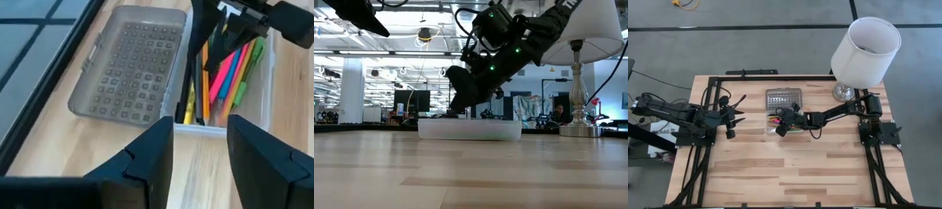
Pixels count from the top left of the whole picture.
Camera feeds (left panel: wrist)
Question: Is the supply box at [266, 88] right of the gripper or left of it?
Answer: My answer: right.

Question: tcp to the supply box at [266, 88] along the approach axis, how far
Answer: 24.0 centimetres ahead.

